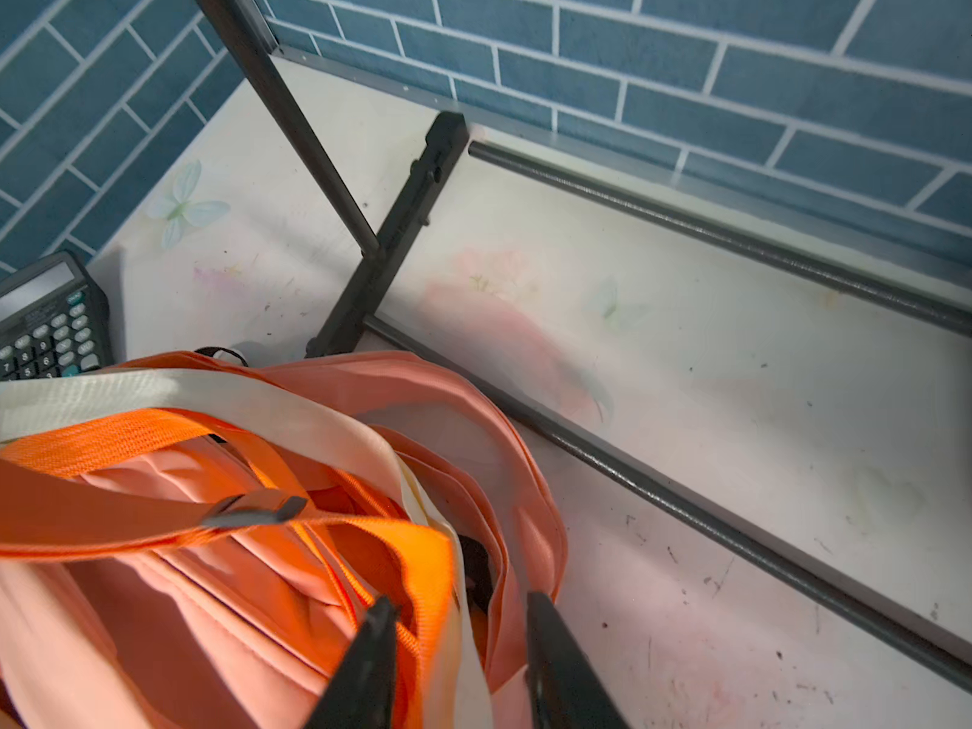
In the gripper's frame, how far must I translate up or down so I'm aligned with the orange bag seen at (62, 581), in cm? down by 6.9
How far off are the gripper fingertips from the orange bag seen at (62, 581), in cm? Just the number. 19.7
